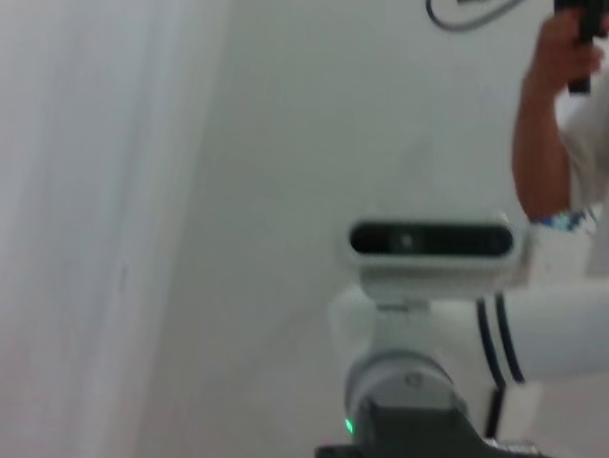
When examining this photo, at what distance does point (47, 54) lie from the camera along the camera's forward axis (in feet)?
2.88

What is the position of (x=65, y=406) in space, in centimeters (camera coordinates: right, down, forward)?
(-33.9, 25.1, 122.1)

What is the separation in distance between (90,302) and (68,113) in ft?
1.14

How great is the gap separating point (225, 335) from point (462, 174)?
0.57 metres

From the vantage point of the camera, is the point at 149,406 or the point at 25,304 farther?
the point at 149,406

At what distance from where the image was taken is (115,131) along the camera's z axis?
1.15 metres

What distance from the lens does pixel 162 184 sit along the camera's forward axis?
145.1cm

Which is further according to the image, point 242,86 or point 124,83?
point 242,86

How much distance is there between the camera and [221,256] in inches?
66.94

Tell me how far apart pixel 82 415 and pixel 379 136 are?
777 mm

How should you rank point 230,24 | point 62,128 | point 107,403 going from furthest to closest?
point 230,24
point 107,403
point 62,128

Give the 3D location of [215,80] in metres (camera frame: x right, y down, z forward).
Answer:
(-0.177, -0.295, 1.685)

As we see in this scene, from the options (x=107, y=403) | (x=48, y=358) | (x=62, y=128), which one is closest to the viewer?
(x=62, y=128)

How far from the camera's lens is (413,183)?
1.70 m

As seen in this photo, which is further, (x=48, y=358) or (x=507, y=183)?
(x=507, y=183)

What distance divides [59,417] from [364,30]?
0.94 meters

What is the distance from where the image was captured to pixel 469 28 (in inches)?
66.43

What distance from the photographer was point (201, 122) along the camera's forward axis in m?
1.66

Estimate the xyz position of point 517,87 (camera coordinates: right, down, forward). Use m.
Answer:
(0.420, -0.280, 1.695)

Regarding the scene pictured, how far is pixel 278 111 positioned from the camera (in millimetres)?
1695

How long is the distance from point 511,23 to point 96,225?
96.1 cm

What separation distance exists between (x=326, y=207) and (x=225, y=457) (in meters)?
0.53

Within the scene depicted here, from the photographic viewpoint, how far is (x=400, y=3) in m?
1.69
